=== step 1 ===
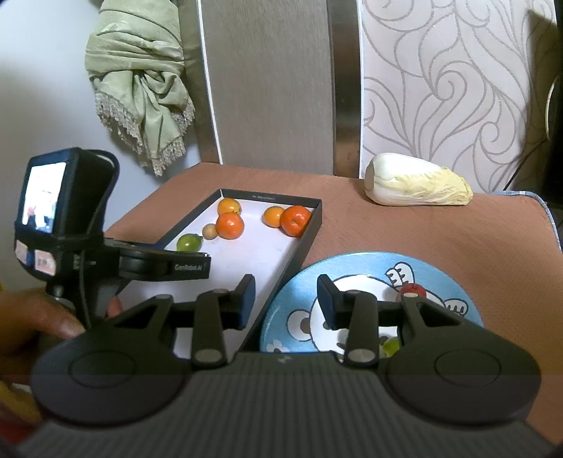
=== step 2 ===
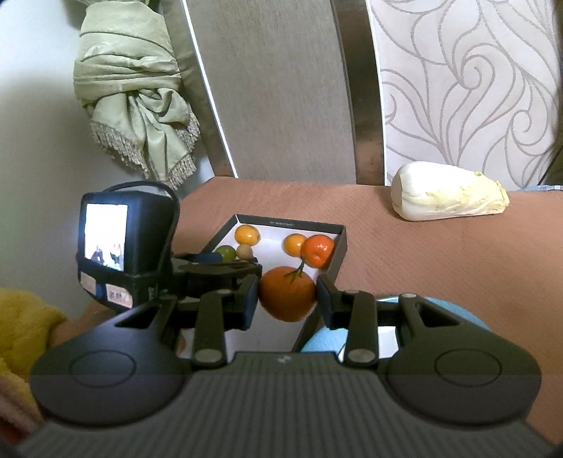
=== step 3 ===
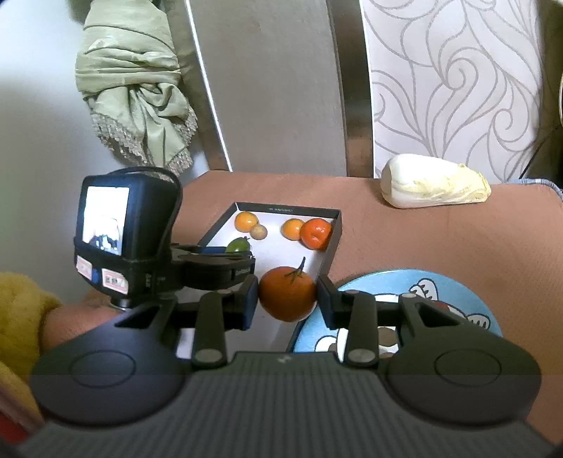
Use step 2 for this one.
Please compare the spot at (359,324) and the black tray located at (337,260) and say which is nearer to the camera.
The spot at (359,324) sits closer.

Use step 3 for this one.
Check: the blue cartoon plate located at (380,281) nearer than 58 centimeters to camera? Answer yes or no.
Yes.

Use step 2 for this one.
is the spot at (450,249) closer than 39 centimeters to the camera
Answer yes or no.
Yes.

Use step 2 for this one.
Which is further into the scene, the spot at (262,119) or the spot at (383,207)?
The spot at (262,119) is further.

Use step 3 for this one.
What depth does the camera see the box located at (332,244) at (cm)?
It's about 31.5 centimeters away.

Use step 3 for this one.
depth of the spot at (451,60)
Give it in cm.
36.9 centimeters or so.

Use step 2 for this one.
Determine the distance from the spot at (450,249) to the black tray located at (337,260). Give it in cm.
My estimate is 15.8 centimeters.

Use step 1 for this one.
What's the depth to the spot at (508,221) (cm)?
It's 34.0 centimeters away.

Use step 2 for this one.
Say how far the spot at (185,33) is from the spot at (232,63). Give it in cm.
Looks like 13.2 centimeters.

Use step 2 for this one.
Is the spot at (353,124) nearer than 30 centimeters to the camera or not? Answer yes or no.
No.

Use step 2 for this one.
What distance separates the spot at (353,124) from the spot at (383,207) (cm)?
Around 15.9 centimeters.

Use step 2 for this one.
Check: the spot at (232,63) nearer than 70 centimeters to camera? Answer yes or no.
Yes.

